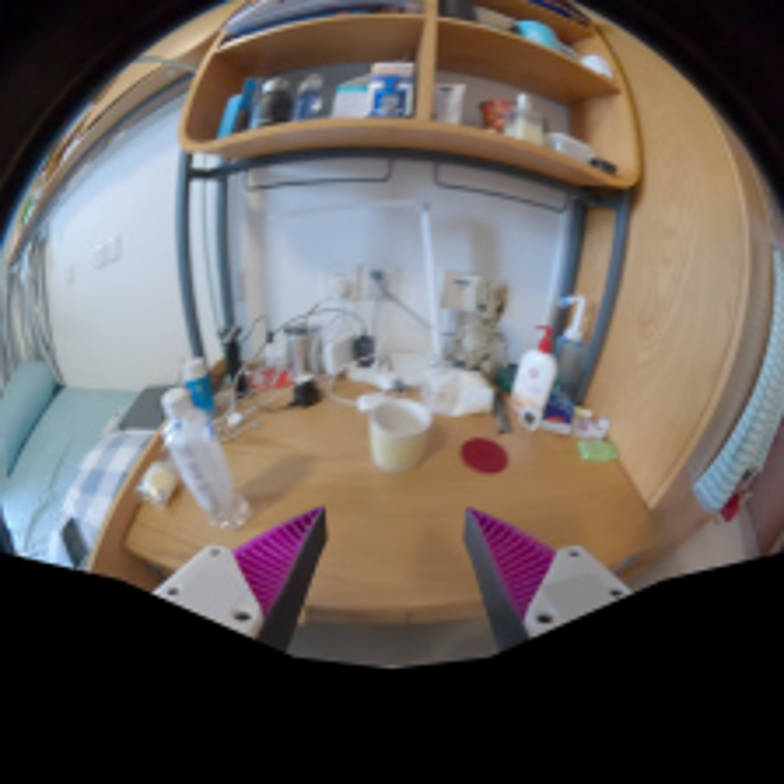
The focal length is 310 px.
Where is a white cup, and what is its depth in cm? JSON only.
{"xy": [397, 446], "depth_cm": 43.1}
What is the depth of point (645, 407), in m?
0.410
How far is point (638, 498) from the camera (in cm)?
38.9
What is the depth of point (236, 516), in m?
0.341
